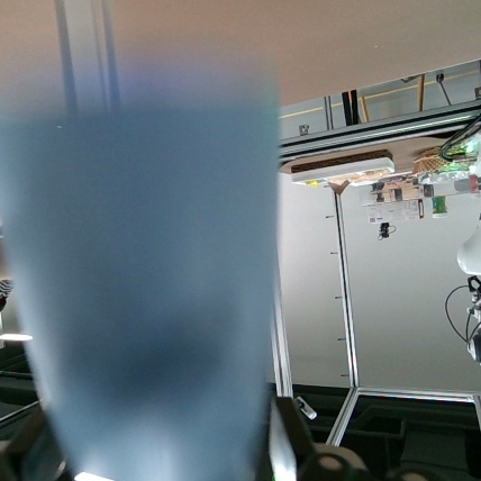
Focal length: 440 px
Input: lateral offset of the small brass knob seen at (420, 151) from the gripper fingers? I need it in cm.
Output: I can't find the small brass knob in this picture.
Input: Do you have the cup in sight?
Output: yes
